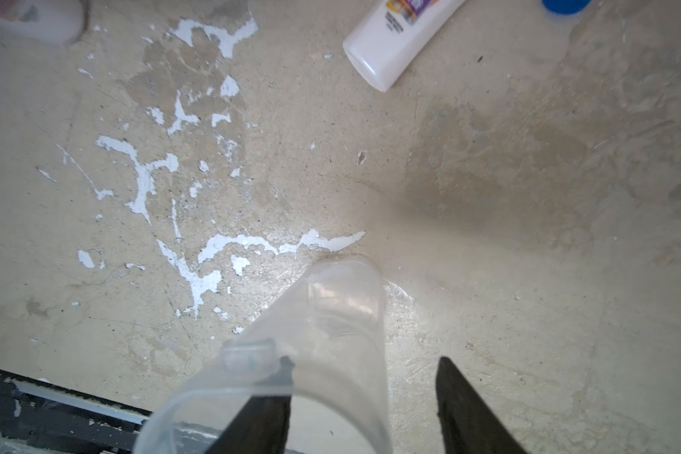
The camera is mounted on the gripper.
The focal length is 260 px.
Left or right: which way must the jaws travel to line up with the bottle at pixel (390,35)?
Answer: The answer is right.
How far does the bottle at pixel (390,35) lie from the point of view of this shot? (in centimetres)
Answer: Roughly 15.6 centimetres.
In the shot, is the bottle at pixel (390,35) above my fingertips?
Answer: Yes.
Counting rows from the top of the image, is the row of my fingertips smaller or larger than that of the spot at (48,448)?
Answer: The row number is smaller for the fingertips.
